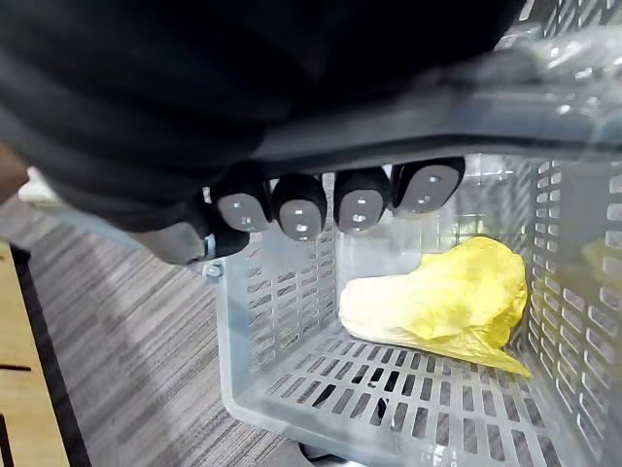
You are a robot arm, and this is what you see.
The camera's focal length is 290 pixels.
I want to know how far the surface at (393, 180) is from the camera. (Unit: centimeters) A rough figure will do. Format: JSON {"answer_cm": 9}
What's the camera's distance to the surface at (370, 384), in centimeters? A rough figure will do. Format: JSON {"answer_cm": 24}
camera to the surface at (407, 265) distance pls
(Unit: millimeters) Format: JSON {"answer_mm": 342}
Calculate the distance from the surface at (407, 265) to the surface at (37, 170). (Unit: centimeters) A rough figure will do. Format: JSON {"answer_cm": 34}
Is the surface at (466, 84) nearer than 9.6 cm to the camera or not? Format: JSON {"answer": true}
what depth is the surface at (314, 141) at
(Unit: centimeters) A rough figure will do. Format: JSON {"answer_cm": 7}
